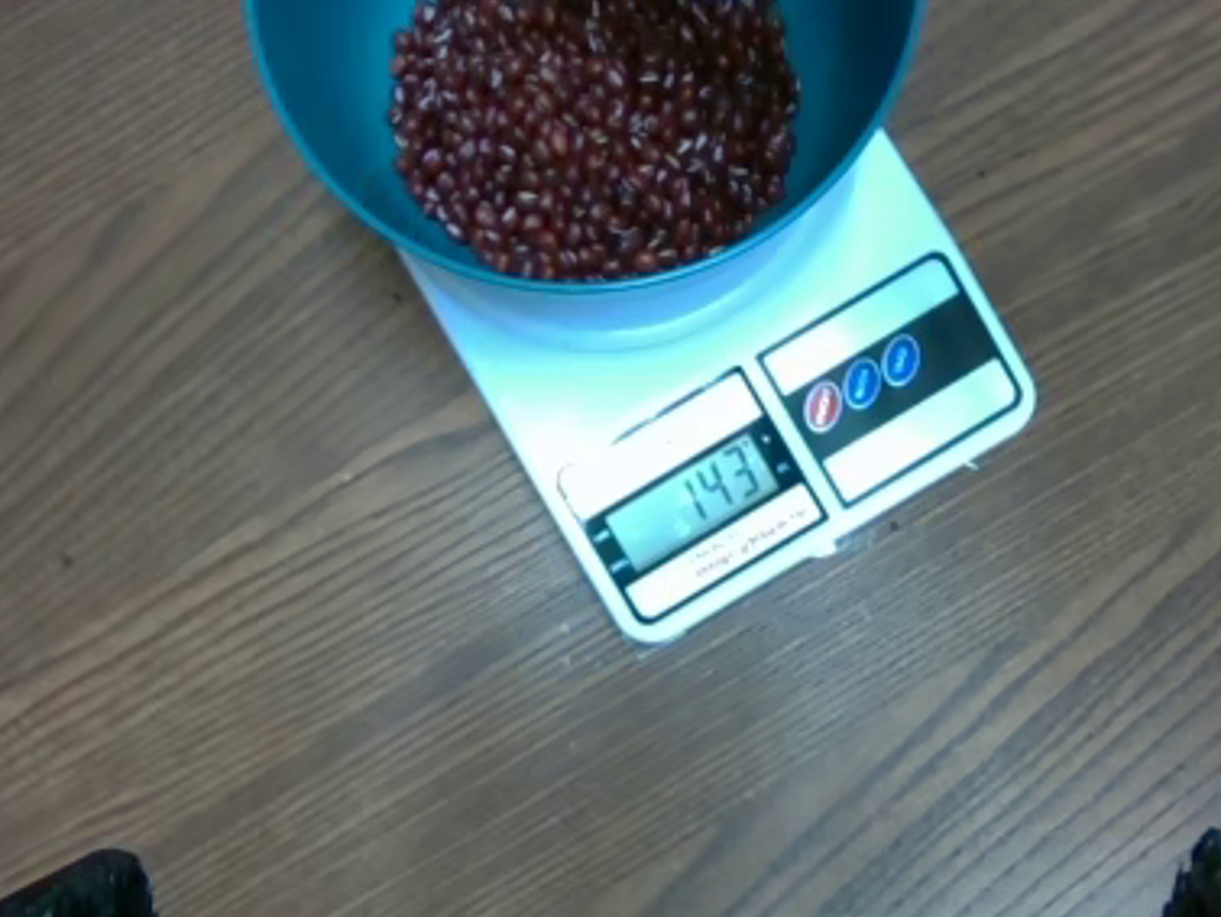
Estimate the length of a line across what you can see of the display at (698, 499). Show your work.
True size ≈ 5.2 cm
Edge pixels: (622, 544), (765, 460)
Apparent size = √((765 − 622)² + (544 − 460)²) = 166 px
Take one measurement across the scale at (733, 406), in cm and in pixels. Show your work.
True size ≈ 15.3 cm
Edge pixels: (522, 461), (941, 221)
Apparent size = √((941 − 522)² + (461 − 221)²) = 483 px
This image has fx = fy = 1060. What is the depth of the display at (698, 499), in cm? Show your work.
Distance = focal length × true size ÷ apparent size = 1060 × 5.2 ÷ 166 = 33.2 cm
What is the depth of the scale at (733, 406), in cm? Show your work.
Distance = focal length × true size ÷ apparent size = 1060 × 15.3 ÷ 483 = 33.6 cm
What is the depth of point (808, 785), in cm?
34.1
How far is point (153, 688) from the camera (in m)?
0.345
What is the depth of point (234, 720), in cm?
34.4
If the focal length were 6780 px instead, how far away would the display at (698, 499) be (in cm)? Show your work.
Distance = focal length × true size ÷ apparent size = 6780 × 5.2 ÷ 166 = 212.4 cm
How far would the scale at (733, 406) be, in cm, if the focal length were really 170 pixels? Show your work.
Distance = focal length × true size ÷ apparent size = 170 × 15.3 ÷ 483 = 5.4 cm
